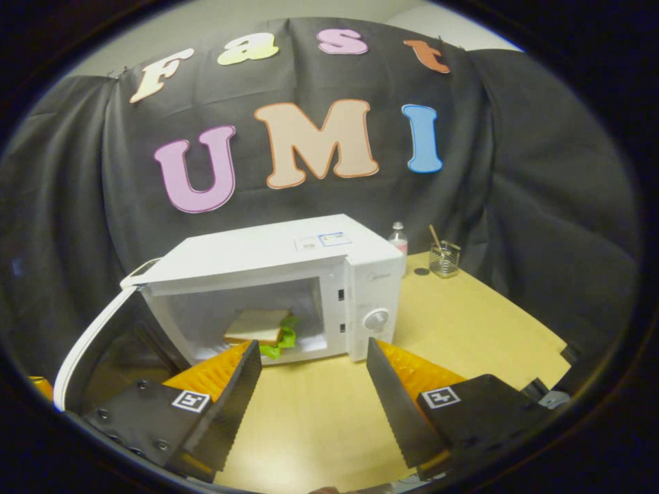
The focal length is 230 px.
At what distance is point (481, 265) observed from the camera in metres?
0.869

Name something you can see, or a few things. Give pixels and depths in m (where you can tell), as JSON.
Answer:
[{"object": "glass holder", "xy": [443, 259]}, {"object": "small bottle", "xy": [397, 240], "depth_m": 0.627}, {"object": "white microwave", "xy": [284, 258], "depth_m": 0.301}]

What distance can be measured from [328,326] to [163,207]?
66.1 cm

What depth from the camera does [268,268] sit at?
28.2 cm

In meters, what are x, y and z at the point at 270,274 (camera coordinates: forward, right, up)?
(0.286, -0.078, -0.041)

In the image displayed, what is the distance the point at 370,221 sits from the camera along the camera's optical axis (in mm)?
724

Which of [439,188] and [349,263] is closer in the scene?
[349,263]

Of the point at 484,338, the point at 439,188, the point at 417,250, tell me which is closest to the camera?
the point at 484,338

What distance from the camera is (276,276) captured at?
291 mm

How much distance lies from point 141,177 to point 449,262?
1064mm

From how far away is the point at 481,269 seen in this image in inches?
34.45

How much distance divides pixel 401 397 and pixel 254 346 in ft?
0.321

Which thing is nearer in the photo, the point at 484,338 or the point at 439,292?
the point at 484,338

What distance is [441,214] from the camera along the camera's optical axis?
2.493 ft

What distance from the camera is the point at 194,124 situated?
48.7 cm

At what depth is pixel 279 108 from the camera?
1.701ft

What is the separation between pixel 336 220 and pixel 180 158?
54.1 centimetres

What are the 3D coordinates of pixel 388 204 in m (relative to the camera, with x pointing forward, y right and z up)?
(0.710, 0.198, 0.163)
